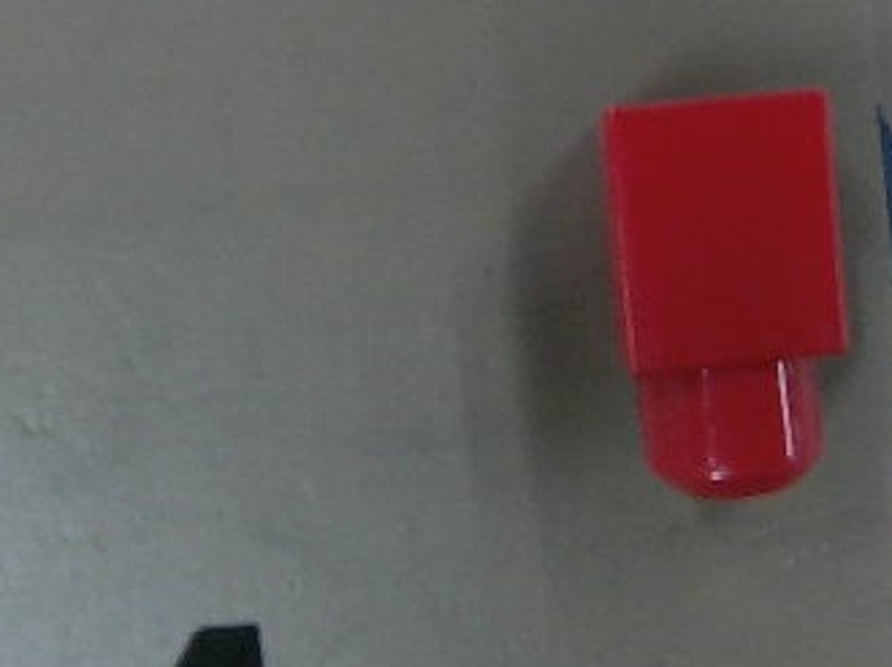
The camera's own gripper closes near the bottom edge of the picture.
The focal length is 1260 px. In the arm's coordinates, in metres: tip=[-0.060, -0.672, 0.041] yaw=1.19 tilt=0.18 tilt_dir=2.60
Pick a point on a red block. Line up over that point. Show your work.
Red block: at (719, 183)
Where the gripper would land: (613, 568)
Offset right in the image: about 0.014 m
Offset up in the image: about 0.060 m
Image right, in the arm's axes = (cos(yaw), sin(yaw)) = (cos(1.19), sin(1.19)) = (0.372, 0.928)
Image up, in the arm's axes = (-sin(yaw), cos(yaw)) = (-0.928, 0.372)
Move = offset right * image right + offset up * image up = 0.014 * (0.372, 0.928) + 0.060 * (-0.928, 0.372) = (-0.050, 0.035) m
Target = tip + move = (-0.060, -0.672) + (-0.050, 0.035) = (-0.110, -0.637) m
Length of the move = sqrt((-0.050)^2 + 0.035^2) = 0.061 m
Lined up before the move (within 0.02 m)? 0.061 >= 0.02, so no
